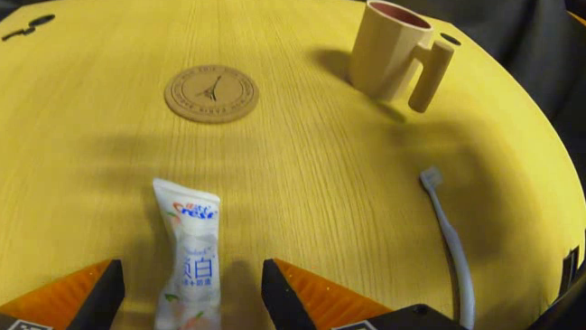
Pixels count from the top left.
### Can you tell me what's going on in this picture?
A gripper with orange and black fingers is over a yellowish wooden table holding a tube of Crest toothpaste, a toothbrush, a round coaster and a mug.

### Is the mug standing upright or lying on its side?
Standing upright

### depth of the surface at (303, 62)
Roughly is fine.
The distance between the camera and the surface at (303, 62) comes out to 333 mm.

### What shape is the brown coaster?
Round and flat

